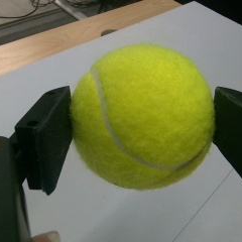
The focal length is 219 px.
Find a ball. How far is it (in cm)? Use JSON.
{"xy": [143, 116], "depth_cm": 8.8}
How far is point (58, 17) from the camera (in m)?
1.698
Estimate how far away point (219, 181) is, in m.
0.239
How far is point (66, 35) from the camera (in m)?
0.422
